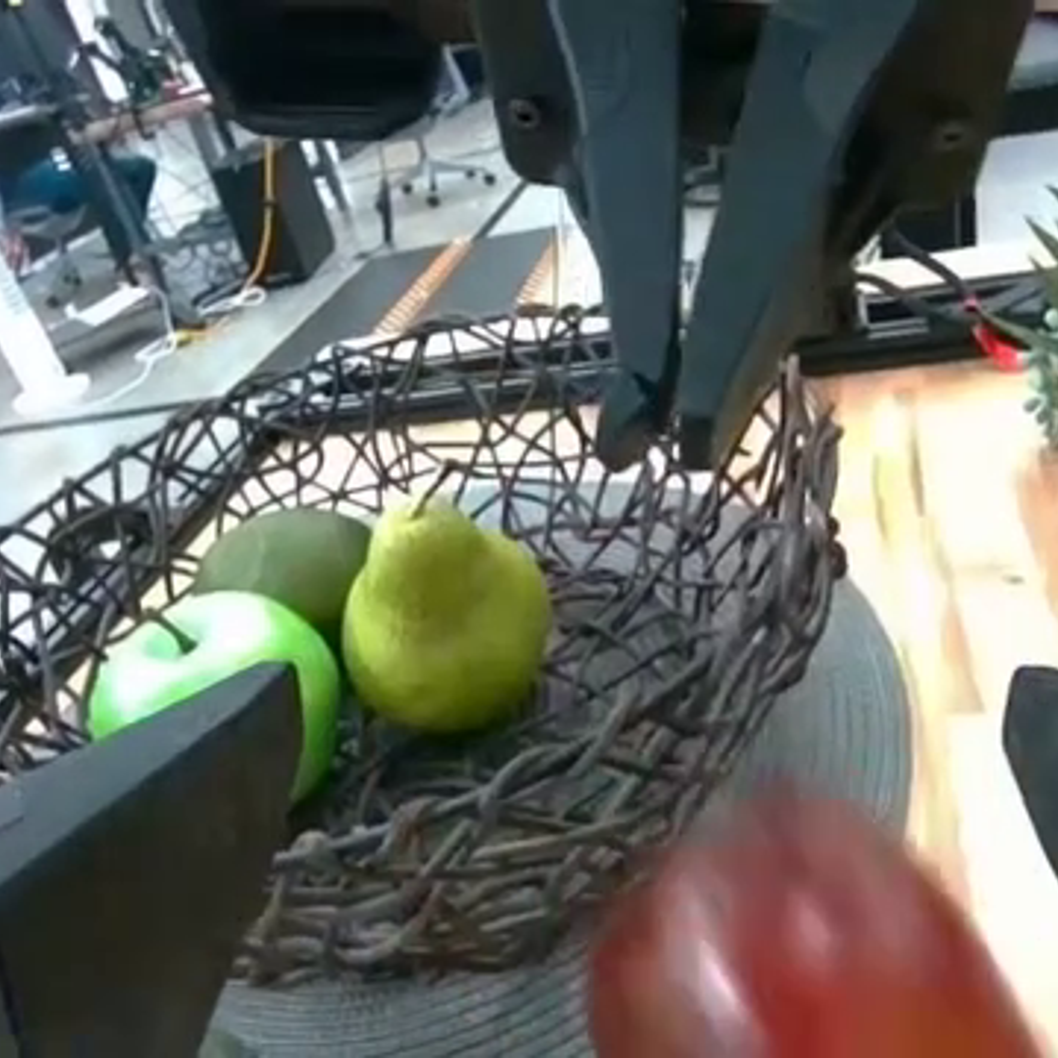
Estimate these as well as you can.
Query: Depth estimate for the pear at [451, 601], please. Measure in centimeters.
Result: The camera is 32.6 centimeters from the pear at [451, 601].
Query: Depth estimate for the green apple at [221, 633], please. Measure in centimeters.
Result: The camera is 32.1 centimeters from the green apple at [221, 633].
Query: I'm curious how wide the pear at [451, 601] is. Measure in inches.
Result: 2.8 inches wide.
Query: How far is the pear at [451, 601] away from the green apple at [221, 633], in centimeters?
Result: ~7.8 centimeters
